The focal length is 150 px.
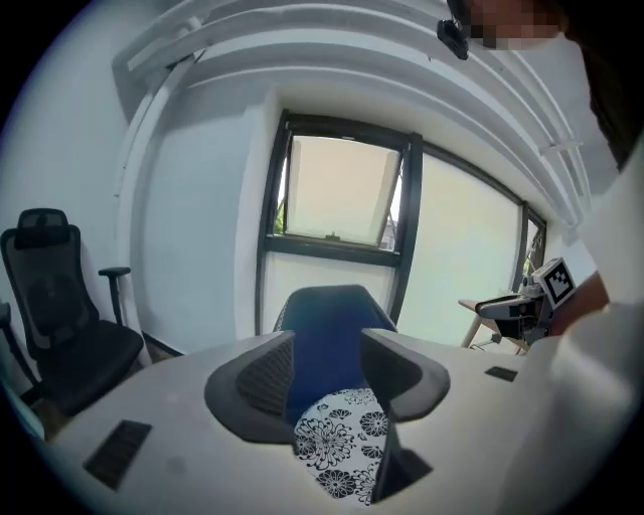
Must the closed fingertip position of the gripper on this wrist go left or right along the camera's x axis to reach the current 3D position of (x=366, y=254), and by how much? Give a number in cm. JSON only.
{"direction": "right", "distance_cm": 25.8}

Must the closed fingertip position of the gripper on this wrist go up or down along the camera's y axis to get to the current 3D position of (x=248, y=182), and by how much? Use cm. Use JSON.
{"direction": "up", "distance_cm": 39.4}

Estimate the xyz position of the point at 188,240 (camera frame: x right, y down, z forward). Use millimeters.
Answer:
(-655, -79, 593)

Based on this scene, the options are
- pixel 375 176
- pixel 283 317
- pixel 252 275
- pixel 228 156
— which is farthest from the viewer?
pixel 375 176

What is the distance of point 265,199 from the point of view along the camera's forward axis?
2.711 ft

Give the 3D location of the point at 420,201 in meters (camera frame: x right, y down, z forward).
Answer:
(0.618, -0.356, 0.847)

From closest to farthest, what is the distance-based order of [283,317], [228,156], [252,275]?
[283,317], [228,156], [252,275]

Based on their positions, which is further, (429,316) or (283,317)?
(429,316)

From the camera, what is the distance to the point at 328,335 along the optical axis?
386 mm

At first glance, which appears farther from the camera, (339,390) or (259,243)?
(259,243)

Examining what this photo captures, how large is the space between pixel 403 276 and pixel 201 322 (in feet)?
3.95

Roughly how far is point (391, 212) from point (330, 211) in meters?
0.47

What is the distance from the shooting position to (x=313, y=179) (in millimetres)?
1032

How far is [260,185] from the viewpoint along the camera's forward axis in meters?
0.75

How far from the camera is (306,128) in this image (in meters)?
0.79

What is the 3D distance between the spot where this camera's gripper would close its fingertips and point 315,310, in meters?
0.30

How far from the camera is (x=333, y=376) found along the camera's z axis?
36.5 centimetres

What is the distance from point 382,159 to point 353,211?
0.45m

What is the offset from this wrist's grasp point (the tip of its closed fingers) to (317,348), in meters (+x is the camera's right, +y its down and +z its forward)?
(-0.024, 0.185, 0.250)

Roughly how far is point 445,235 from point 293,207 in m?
1.18

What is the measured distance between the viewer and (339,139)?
82.9 centimetres

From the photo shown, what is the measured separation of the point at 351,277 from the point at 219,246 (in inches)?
30.29

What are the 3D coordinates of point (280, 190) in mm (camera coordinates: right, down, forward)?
(-289, -444, 944)

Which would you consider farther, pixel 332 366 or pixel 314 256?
pixel 314 256

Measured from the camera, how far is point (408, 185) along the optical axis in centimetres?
84.6

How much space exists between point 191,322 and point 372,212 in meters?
1.41

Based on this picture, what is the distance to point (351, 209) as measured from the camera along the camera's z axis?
1122 millimetres
